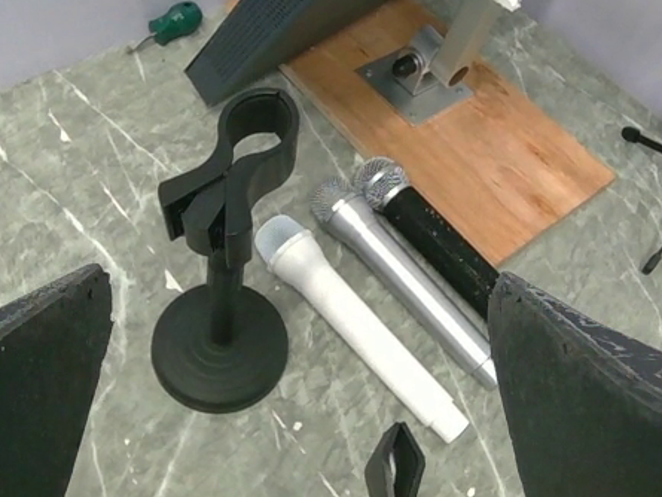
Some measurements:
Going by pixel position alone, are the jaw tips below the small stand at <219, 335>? No.
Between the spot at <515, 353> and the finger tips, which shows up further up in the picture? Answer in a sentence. The finger tips are further up in the picture.
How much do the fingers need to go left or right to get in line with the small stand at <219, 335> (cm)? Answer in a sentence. The lateral move that lines the hand up with the small stand at <219, 335> is 7.8 cm left.
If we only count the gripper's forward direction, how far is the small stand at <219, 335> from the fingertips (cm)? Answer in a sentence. Only counting the approach direction, the small stand at <219, 335> is forward of the fingertip plane by 15.5 cm.
